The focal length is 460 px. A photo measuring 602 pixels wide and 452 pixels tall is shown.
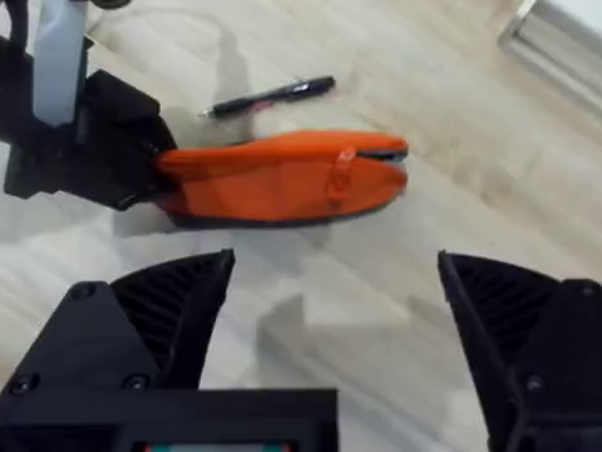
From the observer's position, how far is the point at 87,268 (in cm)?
44.7

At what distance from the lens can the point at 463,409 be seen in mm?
426

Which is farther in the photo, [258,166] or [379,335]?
[379,335]

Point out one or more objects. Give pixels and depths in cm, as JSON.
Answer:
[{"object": "bag", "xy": [282, 176], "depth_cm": 37.8}, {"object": "pen", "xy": [274, 97], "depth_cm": 47.0}]

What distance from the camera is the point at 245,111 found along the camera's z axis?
1.552 ft

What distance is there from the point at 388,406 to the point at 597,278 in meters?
0.247

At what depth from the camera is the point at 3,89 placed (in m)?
0.263

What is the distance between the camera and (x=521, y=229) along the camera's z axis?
1.490 feet

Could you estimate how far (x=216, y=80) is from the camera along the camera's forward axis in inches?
18.85

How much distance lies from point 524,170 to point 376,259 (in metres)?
0.184

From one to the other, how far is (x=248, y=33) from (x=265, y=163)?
19.8 cm

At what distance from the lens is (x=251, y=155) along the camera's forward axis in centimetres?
36.3

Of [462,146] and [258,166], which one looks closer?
[258,166]

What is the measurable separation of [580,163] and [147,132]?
42.7 cm

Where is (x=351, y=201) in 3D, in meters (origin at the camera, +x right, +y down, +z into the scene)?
(0.045, -0.022, 0.403)

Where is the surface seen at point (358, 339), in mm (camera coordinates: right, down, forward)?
(55, 108, 436)

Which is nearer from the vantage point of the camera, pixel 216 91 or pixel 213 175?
pixel 213 175

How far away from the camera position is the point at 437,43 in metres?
0.490
